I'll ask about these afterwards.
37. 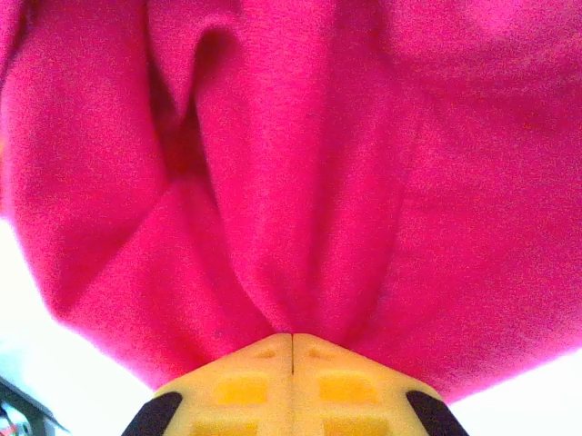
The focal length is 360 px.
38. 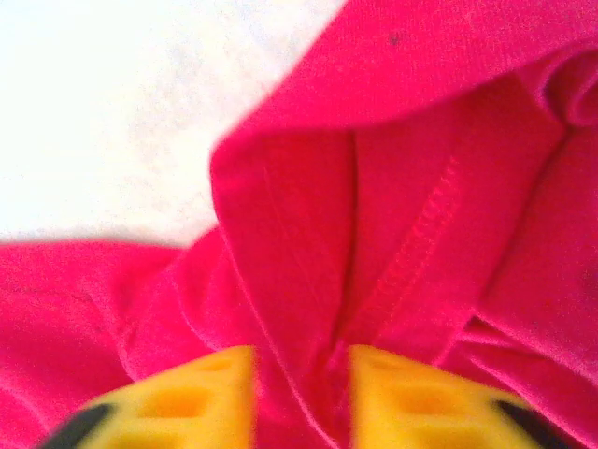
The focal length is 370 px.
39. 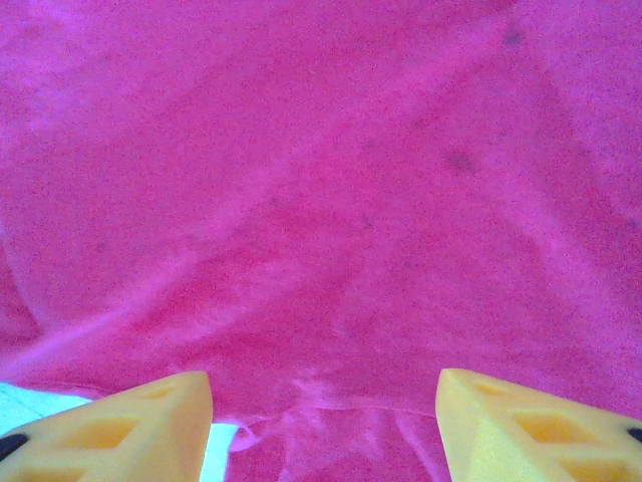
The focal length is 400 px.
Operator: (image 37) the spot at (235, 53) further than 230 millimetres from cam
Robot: no
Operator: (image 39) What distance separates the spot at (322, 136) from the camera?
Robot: 201 millimetres
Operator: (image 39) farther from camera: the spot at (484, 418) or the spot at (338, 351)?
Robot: the spot at (338, 351)
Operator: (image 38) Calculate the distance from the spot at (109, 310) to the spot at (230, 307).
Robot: 61 millimetres
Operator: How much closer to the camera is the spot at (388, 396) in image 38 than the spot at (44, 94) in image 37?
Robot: 34 millimetres
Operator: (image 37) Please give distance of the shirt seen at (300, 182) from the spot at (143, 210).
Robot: 54 millimetres
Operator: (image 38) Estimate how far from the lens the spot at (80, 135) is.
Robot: 138 millimetres
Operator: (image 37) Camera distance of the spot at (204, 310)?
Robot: 114 millimetres
